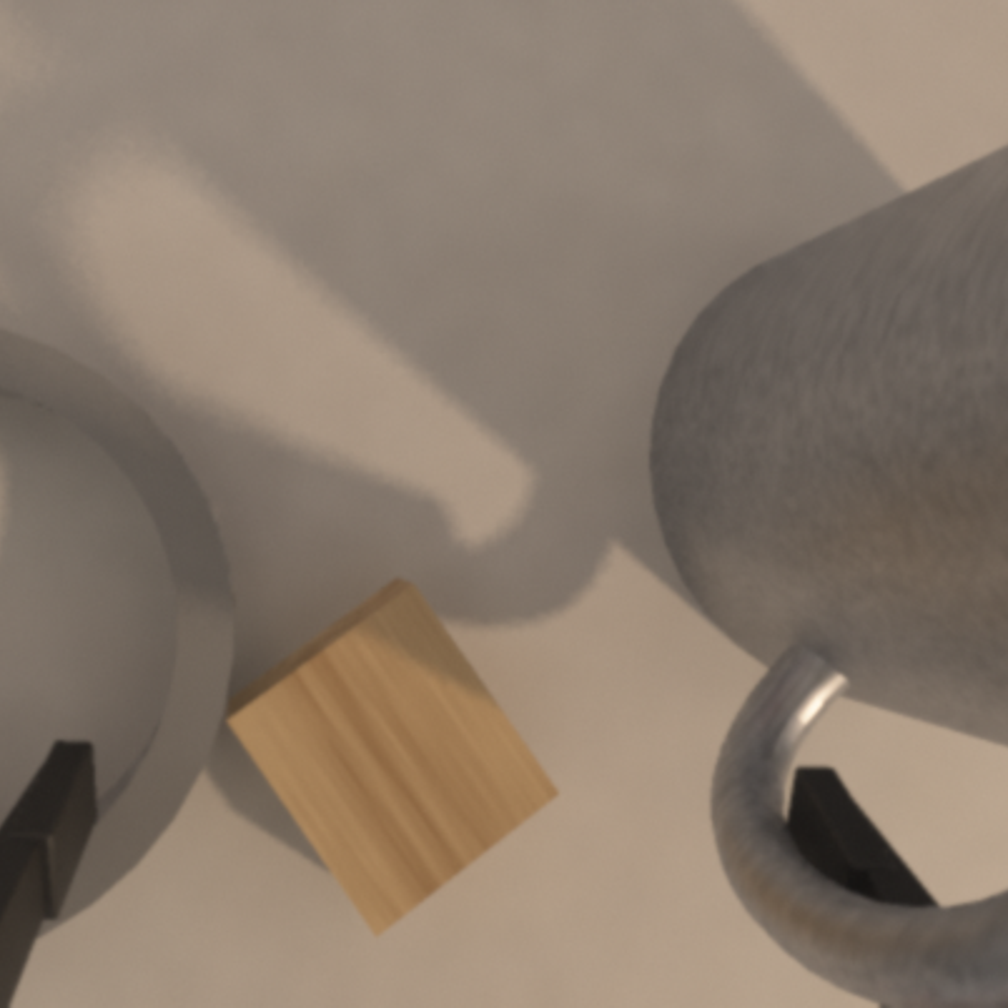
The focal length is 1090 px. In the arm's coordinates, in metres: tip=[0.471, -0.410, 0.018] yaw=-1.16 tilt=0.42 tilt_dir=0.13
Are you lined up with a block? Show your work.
Block: pixel (389, 753)
Going straight down, the gripper lands at: (423, 768)
Gap right in the image ≈ -0.006 m
Gap up in the image ≈ 0.002 m
Image right, in the arm's axes = (cos(yaw), sin(yaw)) = (cos(-1.16), sin(-1.16)) = (0.399, -0.917)
Image up, in the arm's axes = (-sin(yaw), cos(yaw)) = (0.917, 0.399)
Move = gap right × image right + gap up × image up = -0.006 × (0.399, -0.917) + 0.002 × (0.917, 0.399) = (-0.001, 0.006) m
New position = tip + move = (0.471, -0.410) + (-0.001, 0.006) = (0.470, -0.404) m
Length of the move = √((-0.001)² + 0.006²) = 0.006 m
Lined up (within 0.02 m)? 0.006 < 0.02, so yes
